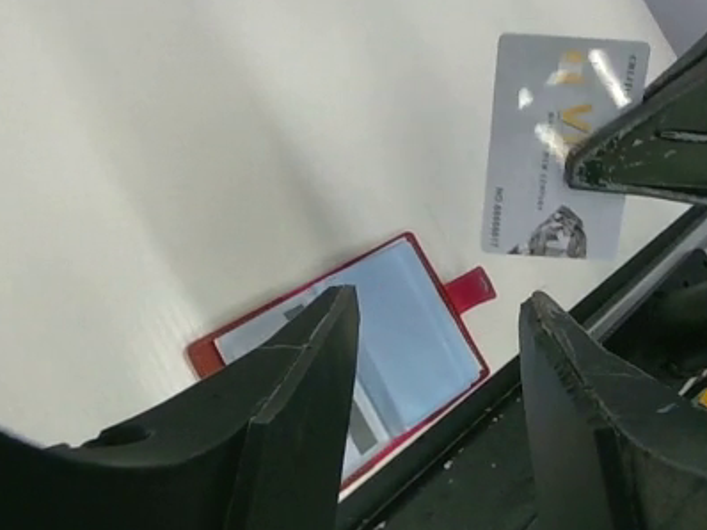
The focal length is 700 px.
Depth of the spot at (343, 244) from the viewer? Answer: Around 417mm
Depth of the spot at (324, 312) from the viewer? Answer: Around 128mm
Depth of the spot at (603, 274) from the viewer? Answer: Around 521mm
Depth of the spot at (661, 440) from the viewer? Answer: Around 71mm
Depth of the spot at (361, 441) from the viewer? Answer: Around 379mm
